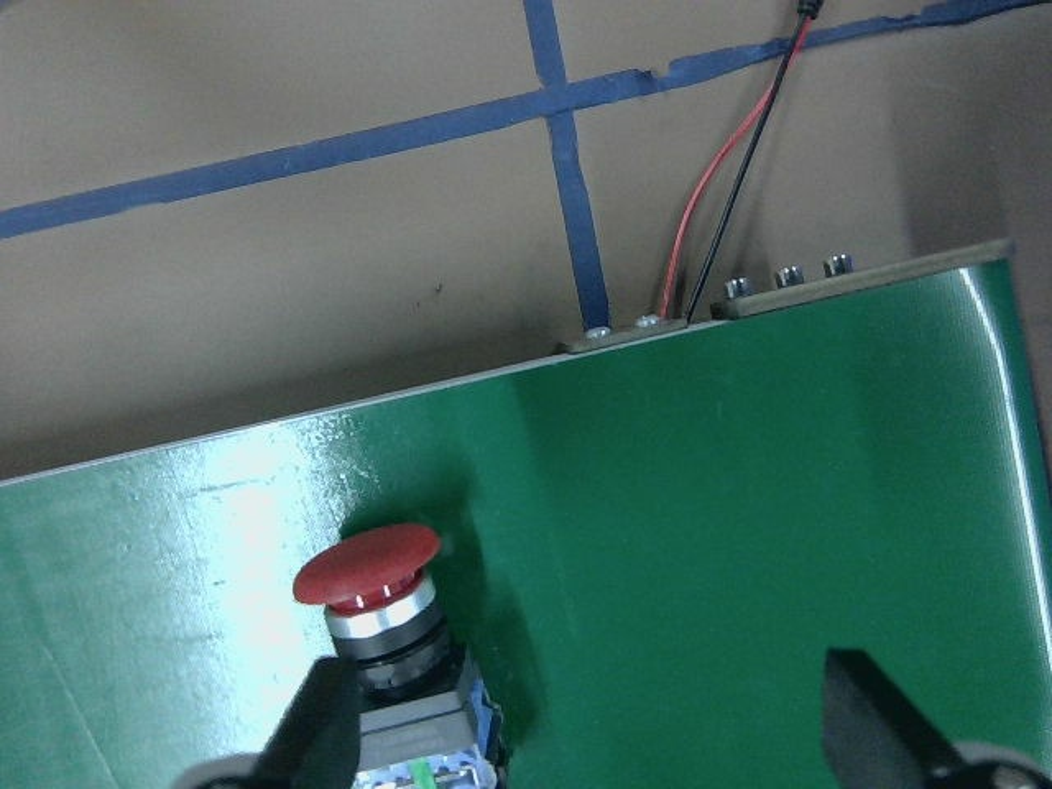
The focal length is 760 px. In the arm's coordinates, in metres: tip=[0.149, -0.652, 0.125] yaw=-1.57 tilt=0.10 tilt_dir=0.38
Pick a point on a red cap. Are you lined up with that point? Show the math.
Red cap: pixel (373, 567)
Spot straight below the gripper: (578, 591)
Gap right in the picture: about -0.055 m
Gap up in the picture: about 0.012 m
Picture right, in the arm's axes = (cos(yaw), sin(yaw)) = (cos(-1.57), sin(-1.57)) = (0.001, -1.000)
Picture up, in the arm's axes = (-sin(yaw), cos(yaw)) = (1.000, 0.001)
Move = gap right * picture right + gap up * picture up = -0.055 * (0.001, -1.000) + 0.012 * (1.000, 0.001) = (0.012, 0.055) m
Target = tip + move = (0.149, -0.652) + (0.012, 0.055) = (0.161, -0.597) m
Distance to move = sqrt(0.012^2 + 0.055^2) = 0.056 m
Lined up (within 0.02 m)? 0.056 >= 0.02, so no
